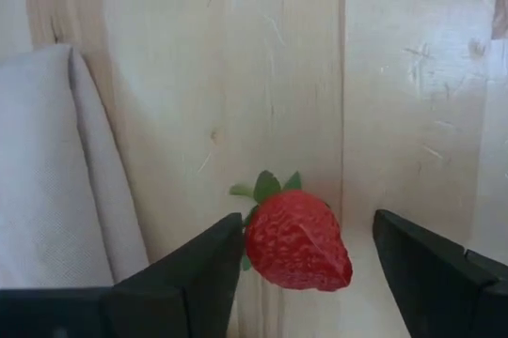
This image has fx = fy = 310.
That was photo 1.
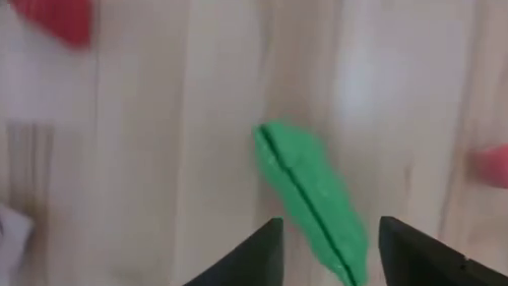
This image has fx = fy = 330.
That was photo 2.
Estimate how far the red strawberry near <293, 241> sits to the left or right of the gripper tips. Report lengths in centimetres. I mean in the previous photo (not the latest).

0.7 centimeters left.

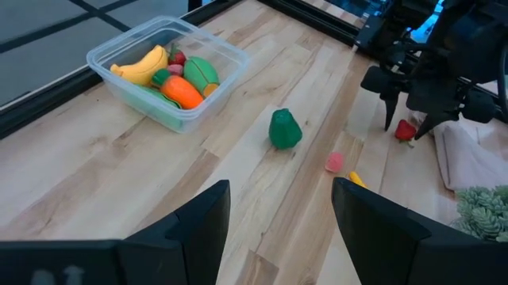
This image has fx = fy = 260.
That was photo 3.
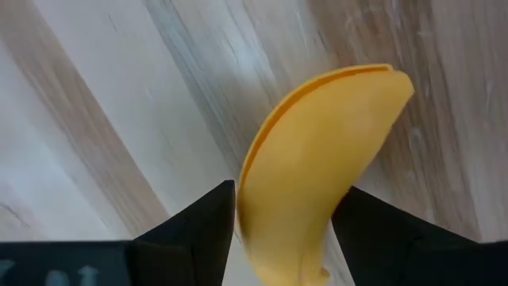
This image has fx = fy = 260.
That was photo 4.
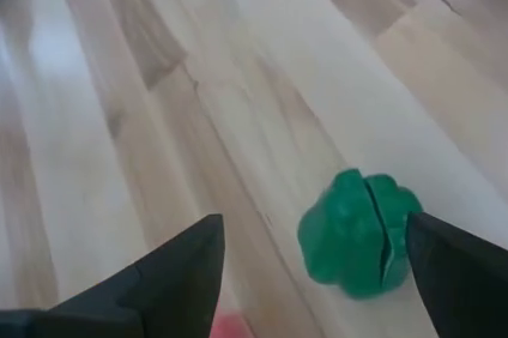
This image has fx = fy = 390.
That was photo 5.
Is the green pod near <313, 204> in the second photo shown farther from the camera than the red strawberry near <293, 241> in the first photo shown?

Yes.

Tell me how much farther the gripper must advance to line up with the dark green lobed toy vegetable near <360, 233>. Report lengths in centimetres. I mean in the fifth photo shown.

1.7 centimeters.

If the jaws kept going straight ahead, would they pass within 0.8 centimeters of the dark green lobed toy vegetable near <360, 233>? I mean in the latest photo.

No.

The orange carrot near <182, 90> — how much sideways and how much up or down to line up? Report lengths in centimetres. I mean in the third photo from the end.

11.8 centimeters left; 0.3 centimeters up.

